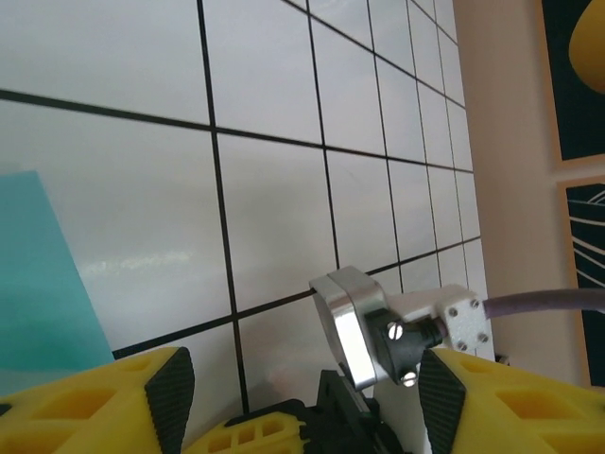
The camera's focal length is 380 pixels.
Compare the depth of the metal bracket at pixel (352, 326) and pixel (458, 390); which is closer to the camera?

Pixel (458, 390)

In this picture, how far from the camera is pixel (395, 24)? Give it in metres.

0.400 m

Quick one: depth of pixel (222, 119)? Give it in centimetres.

20.3 cm

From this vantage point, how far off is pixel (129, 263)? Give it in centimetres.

15.7 cm

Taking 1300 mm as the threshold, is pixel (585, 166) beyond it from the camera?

No

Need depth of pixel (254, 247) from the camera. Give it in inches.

8.4 in

